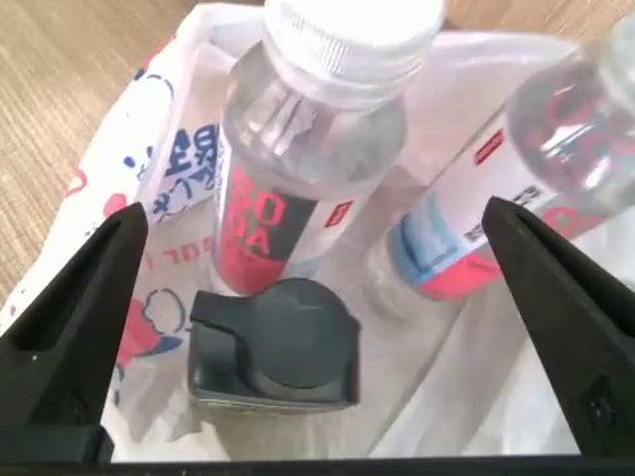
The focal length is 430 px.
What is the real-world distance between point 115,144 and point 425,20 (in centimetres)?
12.8

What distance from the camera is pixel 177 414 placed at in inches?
8.66

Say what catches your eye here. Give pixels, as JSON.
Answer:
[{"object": "red-and-black label", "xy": [283, 228]}, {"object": "rounded lid", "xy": [274, 351]}, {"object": "red-and-blue label", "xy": [558, 146]}]

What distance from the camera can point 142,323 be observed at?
23.5 centimetres

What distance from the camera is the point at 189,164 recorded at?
0.248 metres

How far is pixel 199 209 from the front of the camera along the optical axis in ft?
0.886

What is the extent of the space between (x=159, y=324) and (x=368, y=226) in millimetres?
141

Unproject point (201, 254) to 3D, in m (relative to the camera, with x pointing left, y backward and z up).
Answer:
(0.072, -0.264, -0.010)

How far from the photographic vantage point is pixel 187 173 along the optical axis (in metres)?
0.251

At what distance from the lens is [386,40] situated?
96 millimetres

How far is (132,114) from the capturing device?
0.581 feet

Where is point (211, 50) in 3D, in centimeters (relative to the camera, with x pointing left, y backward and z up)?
(5.2, -20.6, 9.2)

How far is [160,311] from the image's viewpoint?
0.242 metres
